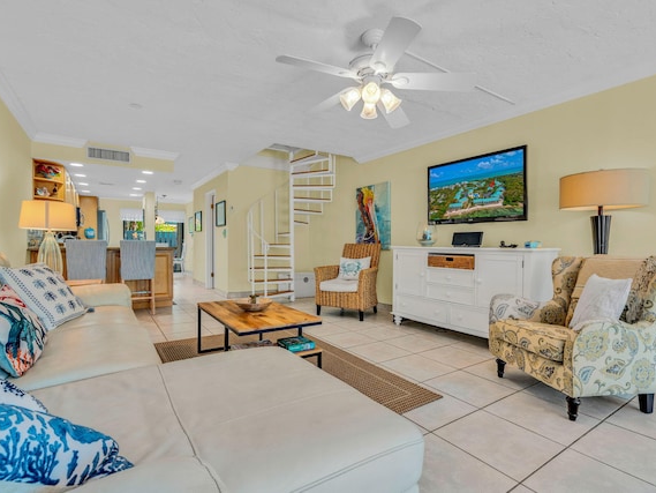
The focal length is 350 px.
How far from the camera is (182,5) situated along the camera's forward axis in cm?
202

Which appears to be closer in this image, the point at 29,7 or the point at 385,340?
the point at 29,7

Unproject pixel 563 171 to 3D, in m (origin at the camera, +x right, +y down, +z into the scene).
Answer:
(2.15, -0.69, 3.21)

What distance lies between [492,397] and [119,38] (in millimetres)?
3461

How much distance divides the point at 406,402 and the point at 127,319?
6.59ft

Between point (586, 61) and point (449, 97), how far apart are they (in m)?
1.03

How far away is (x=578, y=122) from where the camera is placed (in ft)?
10.2

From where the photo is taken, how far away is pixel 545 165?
3.33 m

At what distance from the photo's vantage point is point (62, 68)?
2740mm

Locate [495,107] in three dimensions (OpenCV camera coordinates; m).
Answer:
(1.68, -1.39, 3.51)

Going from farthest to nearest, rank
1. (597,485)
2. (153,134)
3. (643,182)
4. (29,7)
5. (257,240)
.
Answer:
1. (257,240)
2. (153,134)
3. (643,182)
4. (29,7)
5. (597,485)

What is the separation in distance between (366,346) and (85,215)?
900cm

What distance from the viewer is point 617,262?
237 cm

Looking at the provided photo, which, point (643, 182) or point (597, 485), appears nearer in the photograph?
point (597, 485)

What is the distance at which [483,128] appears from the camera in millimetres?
3834

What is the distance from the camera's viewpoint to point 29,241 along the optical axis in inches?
182

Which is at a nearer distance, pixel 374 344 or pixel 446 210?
pixel 374 344

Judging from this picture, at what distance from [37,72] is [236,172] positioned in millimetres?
3250

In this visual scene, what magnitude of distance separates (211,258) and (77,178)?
281 cm

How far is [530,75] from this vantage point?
2856 millimetres

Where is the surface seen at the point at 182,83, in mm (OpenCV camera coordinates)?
(-1270, -1419, 2996)

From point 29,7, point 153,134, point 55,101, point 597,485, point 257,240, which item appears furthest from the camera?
point 257,240

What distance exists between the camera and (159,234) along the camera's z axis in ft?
40.0
